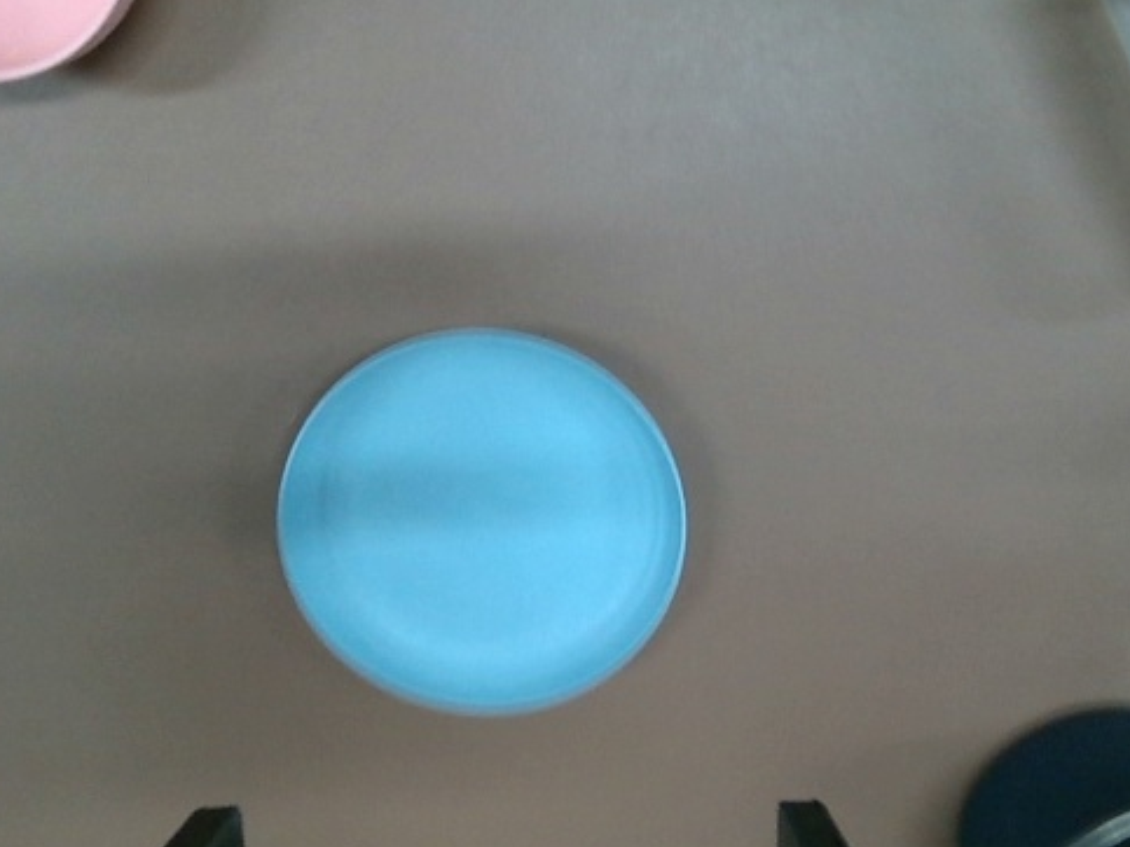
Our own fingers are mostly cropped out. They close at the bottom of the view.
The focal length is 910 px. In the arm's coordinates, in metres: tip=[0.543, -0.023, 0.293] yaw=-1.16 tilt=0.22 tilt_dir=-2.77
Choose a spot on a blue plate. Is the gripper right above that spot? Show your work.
Blue plate: pixel (485, 522)
Spot straight below the gripper: (550, 408)
Error right in the image ≈ -0.035 m
Error up in the image ≈ -0.060 m
Image right, in the arm's axes = (cos(yaw), sin(yaw)) = (cos(-1.16), sin(-1.16)) = (0.399, -0.917)
Image up, in the arm's axes = (-sin(yaw), cos(yaw)) = (0.917, 0.399)
Move = error right × image right + error up × image up = -0.035 × (0.399, -0.917) + (-0.060) × (0.917, 0.399) = (-0.069, 0.008) m
Goal = tip + move = (0.543, -0.023) + (-0.069, 0.008) = (0.474, -0.015) m
Length of the move = √((-0.069)² + 0.008²) = 0.069 m
Lined up (within 0.02 m)? 0.069 ≥ 0.02, so no
